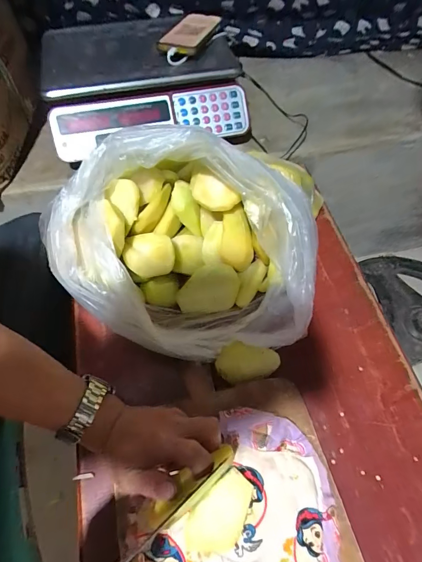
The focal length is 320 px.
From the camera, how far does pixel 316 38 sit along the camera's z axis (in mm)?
803

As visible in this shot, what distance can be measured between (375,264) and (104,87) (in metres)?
0.848

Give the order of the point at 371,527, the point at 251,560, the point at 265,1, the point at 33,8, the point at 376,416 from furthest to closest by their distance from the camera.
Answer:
1. the point at 265,1
2. the point at 33,8
3. the point at 376,416
4. the point at 371,527
5. the point at 251,560

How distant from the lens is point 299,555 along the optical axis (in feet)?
1.048

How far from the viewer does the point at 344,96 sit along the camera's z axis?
0.733 metres

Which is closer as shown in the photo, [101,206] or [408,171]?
[101,206]

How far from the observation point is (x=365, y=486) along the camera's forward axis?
37.6cm

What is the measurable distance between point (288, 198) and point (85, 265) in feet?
0.885

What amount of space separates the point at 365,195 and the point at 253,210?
0.502 metres

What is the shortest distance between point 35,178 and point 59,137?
85mm

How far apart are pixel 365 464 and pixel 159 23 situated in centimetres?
85.6

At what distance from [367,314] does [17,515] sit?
0.525 metres

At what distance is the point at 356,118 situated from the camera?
0.695 meters

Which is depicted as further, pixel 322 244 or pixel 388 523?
pixel 322 244

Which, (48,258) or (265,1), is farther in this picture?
(265,1)

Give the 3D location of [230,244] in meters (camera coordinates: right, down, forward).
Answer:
(0.028, -0.053, 0.467)

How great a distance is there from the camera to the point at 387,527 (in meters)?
0.356

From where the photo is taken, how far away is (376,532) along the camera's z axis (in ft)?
1.164

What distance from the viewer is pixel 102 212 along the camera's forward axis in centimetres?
41.7

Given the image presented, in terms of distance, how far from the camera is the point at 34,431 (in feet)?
2.567

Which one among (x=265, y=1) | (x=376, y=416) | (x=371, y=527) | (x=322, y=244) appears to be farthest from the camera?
(x=265, y=1)

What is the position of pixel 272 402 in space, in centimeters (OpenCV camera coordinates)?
(7.5, 14.8, 39.4)

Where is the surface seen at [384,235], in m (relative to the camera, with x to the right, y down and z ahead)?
(0.520, -0.135, 0.969)
